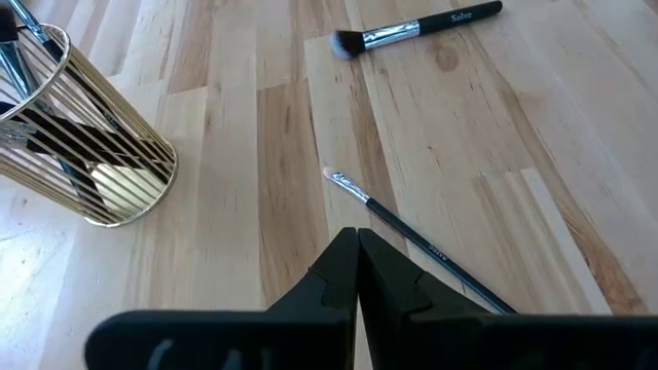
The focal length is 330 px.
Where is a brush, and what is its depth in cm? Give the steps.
Location: (351, 41)
Opposite edges: (332, 46), (488, 17)
Apparent size = √((488 − 332)² + (46 − 17)²) = 159 px
True size ≈ 12.8 cm
Depth = focal length × true size ÷ apparent size = 330 × 12.8 ÷ 159 = 26.6 cm
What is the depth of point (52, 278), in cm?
21.5
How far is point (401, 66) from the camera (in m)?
0.259
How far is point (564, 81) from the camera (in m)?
0.226
